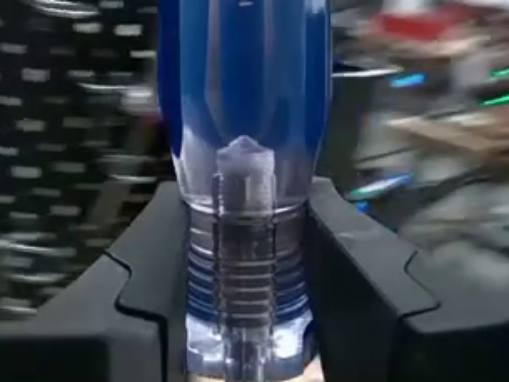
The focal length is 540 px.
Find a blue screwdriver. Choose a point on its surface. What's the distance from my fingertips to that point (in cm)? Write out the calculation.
Where the fingertips would meet: at (250, 212), depth ≈ 11.0 cm
Blue screwdriver: at (241, 30), depth ≈ 8.6 cm
Forward = object depth - fingertip depth = 8.6 - 11.0 = -2.4 cm
Right of the fingertips ≈ -0.4 cm
Down from the fingertips ≈ -3.3 cm
Total distance = √(forward² + right² + down²) = √((-2.4)² + (-0.4)² + (-3.3)²) = 4.1 cm
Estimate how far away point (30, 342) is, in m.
0.035
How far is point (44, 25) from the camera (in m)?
0.256
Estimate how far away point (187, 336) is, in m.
0.088
